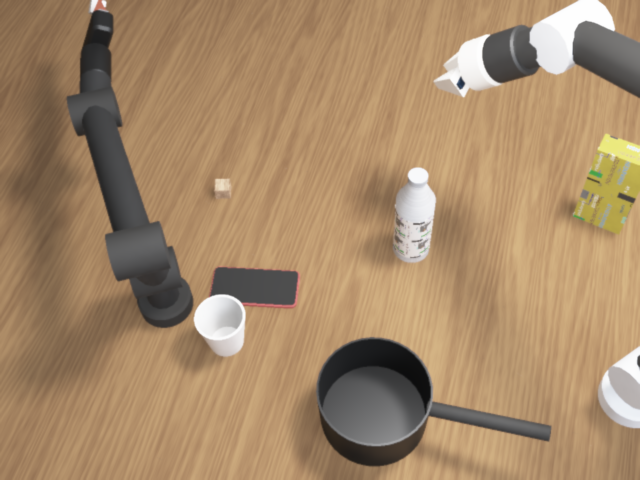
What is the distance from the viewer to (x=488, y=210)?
147.6cm

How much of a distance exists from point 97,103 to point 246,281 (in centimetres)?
38.5

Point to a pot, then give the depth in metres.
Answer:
(390, 403), 1.273 metres

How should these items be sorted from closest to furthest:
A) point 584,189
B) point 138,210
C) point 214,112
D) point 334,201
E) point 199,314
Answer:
point 138,210
point 199,314
point 584,189
point 334,201
point 214,112

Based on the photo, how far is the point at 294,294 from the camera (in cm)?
138.4

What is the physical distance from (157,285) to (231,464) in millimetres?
296

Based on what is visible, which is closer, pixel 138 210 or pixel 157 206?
pixel 138 210

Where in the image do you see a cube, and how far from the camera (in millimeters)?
[222, 188], 1493 millimeters

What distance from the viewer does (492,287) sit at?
1387 millimetres

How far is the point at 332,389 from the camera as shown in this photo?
1.289 meters

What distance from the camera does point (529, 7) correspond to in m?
1.773

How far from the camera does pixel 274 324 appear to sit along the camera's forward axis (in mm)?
1363

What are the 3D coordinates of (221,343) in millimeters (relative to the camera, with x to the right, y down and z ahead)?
(-154, 161, 1274)

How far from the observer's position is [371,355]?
127.9cm

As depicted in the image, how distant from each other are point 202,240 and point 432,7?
755 mm

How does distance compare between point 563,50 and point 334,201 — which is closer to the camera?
point 563,50

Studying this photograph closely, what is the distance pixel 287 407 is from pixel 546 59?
643mm

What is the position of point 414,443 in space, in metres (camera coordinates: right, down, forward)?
(0.139, 0.300, 1.204)

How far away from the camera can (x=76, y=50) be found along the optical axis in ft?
5.745
